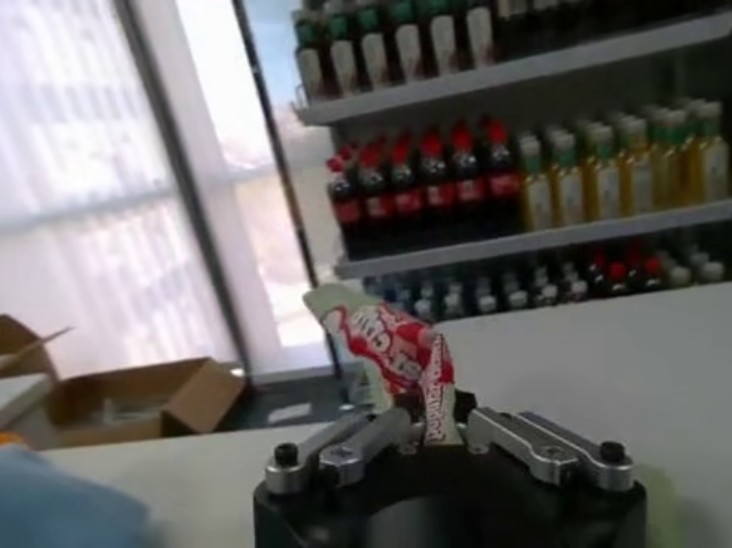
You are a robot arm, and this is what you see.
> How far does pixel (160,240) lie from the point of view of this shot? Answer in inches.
About 79.6 in from the camera.
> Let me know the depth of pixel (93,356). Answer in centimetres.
Its depth is about 227.8 cm.
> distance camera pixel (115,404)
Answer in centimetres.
Around 217.1 cm.
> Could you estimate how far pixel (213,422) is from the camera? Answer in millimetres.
About 1874 mm.
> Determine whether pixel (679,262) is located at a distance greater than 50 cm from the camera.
yes
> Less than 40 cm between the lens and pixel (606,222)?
no
